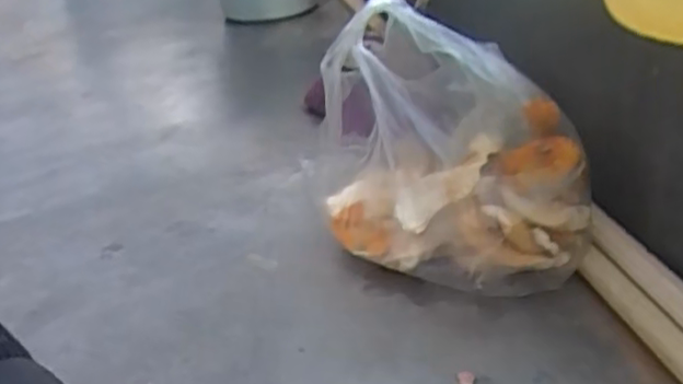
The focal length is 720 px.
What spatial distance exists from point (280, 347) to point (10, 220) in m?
0.414

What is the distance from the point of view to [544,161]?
664 mm

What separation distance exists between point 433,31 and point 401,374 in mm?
296

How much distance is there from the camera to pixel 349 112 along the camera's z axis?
0.782 metres

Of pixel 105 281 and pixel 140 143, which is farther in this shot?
pixel 140 143

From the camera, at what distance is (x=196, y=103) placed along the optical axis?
3.831 ft

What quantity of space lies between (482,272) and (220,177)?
403 millimetres

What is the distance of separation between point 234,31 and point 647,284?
1.062 metres

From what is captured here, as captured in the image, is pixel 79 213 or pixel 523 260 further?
pixel 79 213

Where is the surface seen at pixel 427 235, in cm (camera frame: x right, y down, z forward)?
(7.8, 4.0, 65.8)

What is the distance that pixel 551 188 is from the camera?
25.81 inches

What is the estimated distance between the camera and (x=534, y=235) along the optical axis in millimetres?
642

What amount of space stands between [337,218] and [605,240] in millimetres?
260

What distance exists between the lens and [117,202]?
2.918 feet

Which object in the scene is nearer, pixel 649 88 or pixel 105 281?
pixel 649 88

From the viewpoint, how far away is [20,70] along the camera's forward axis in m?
1.409

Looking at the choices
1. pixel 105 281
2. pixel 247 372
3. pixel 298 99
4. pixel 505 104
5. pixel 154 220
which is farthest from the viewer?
pixel 298 99

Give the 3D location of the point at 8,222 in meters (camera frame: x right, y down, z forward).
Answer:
(-0.393, 0.036, 0.845)

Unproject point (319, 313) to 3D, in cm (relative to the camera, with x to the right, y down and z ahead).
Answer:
(-2.1, 11.6, 68.5)

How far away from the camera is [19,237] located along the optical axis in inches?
32.48

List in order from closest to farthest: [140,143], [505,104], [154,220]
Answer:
[505,104] → [154,220] → [140,143]

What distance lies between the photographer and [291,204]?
860 mm

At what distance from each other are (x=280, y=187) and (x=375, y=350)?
0.321 m
